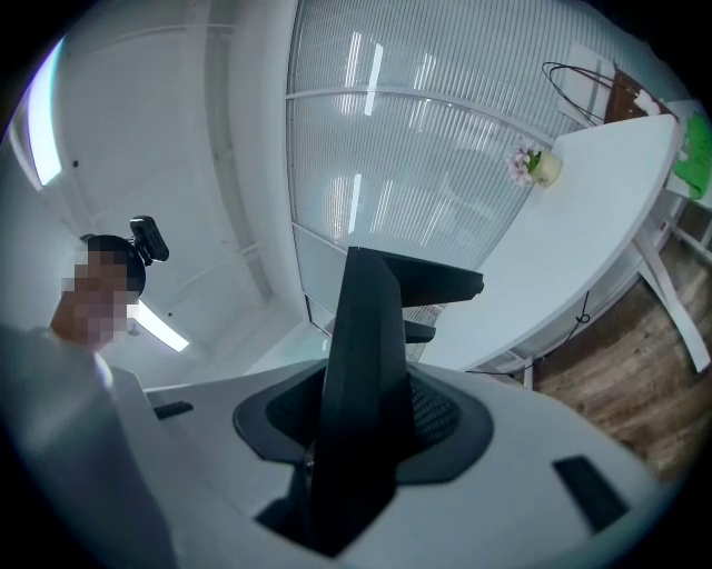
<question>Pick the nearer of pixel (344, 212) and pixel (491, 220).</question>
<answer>Pixel (491, 220)</answer>
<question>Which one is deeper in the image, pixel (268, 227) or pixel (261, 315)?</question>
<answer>Pixel (261, 315)</answer>
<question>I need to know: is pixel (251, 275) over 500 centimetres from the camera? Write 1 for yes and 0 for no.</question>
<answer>0</answer>
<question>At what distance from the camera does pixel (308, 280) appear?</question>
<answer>Around 187 centimetres</answer>
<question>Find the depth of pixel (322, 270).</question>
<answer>Around 161 centimetres</answer>
